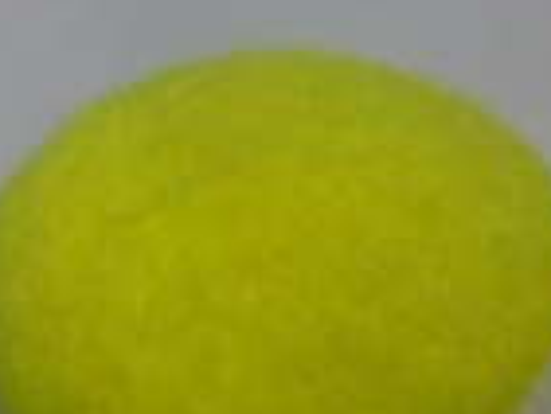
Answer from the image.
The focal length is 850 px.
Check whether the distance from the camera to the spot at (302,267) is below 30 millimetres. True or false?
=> False.
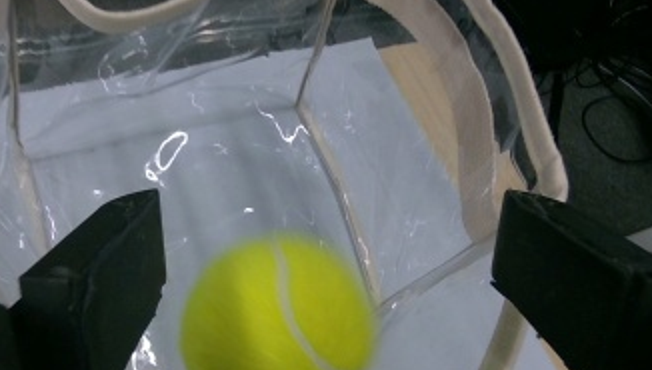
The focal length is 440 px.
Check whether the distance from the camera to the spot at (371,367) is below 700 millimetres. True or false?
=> True.
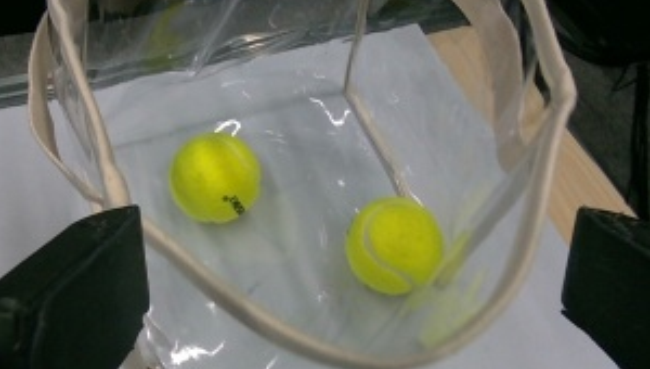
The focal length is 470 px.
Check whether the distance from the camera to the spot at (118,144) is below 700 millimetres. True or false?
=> True.
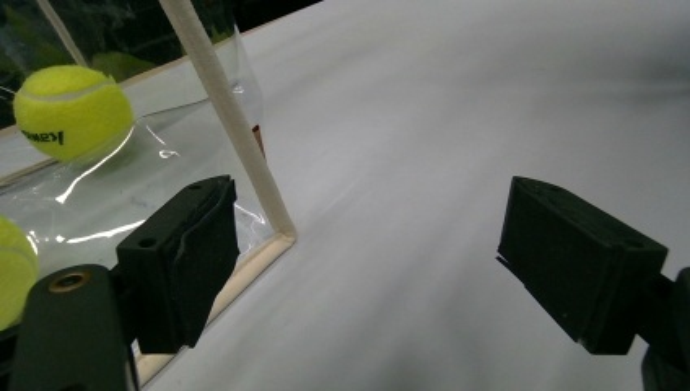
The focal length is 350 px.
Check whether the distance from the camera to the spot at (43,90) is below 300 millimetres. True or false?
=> True.
